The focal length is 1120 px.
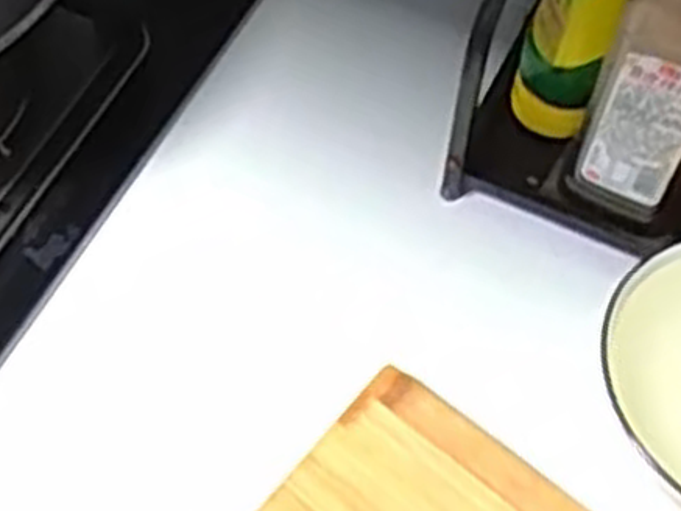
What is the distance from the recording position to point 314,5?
0.744 m

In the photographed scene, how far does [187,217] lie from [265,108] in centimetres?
8.5

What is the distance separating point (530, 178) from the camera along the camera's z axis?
0.658 meters

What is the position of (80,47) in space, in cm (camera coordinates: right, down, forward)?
(-16.4, -13.1, 68.7)

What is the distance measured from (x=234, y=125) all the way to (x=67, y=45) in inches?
4.56

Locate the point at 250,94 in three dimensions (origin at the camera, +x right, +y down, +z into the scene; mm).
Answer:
(-58, -103, 707)

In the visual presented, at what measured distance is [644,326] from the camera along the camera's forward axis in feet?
1.862

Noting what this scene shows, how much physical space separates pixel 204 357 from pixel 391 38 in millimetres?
241

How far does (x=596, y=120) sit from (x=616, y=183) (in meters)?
0.043

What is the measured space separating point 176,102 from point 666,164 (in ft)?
0.972

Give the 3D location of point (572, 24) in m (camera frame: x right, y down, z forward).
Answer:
(0.121, -0.121, 0.582)

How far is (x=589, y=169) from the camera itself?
2.003 ft

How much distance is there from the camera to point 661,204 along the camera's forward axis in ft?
2.030

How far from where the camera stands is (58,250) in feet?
2.058

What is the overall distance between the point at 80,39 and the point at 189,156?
100 millimetres

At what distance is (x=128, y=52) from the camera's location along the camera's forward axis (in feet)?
2.293

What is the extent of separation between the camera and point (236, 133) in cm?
70.2

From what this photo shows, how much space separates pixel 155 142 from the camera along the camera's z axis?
679 millimetres
